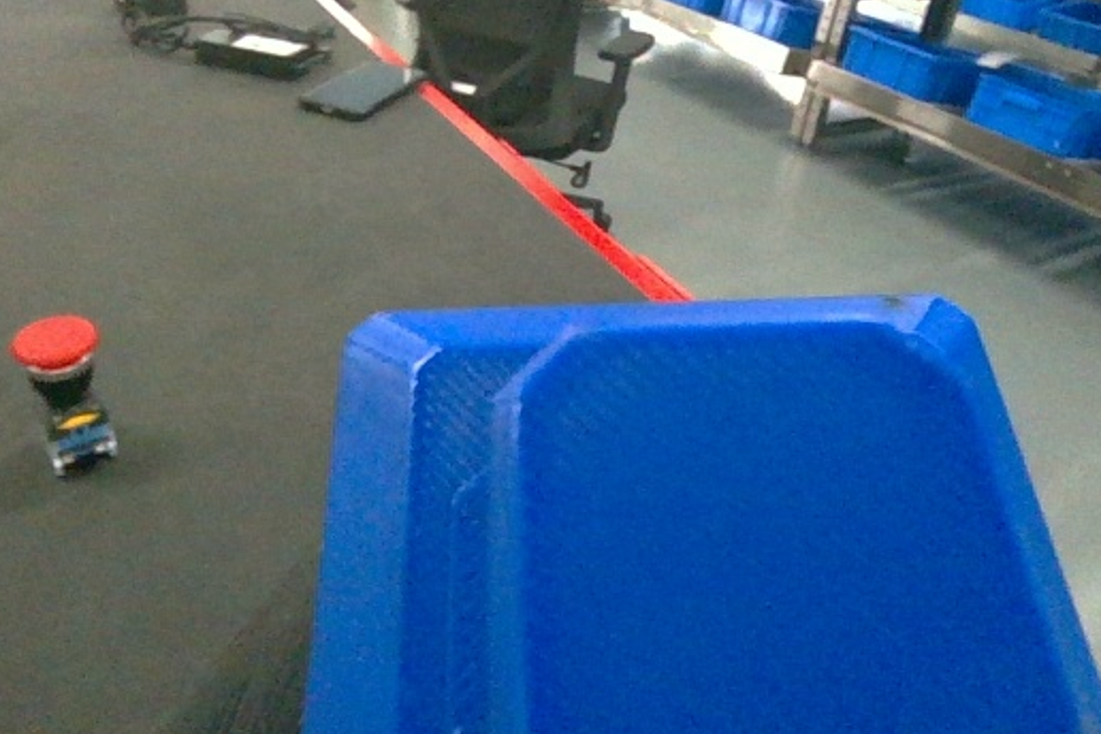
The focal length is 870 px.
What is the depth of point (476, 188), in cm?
83.7
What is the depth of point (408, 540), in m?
0.065
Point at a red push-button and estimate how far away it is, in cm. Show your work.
Location: (62, 389)
Edges: (46, 319), (97, 459)
Apparent span = √((97 - 46)² + (459 - 319)²) = 149 px
Real span ≈ 8.1 cm
Distance from the camera = focal length × real span / apparent span = 870 × 8.1 / 149 = 47.3 cm
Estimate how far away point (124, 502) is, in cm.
44.6
